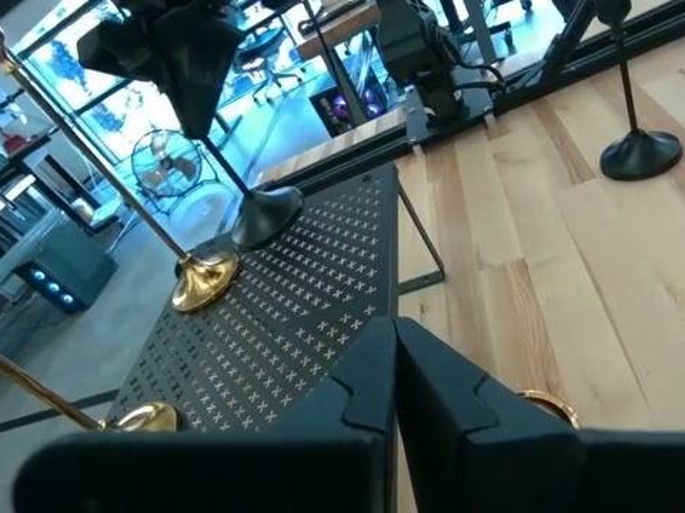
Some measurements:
> Estimate depth: the point at (42, 220). No need to be exact. Answer in a sentence.
The depth is 139 inches.
> Locate a tall gold holder with one point. Write none for anything that's not in the picture.
(203, 280)
> Give me the range from the camera to the point at (535, 167). No need to be exact. Answer in a sentence.
The camera is 21 inches from the point at (535, 167).
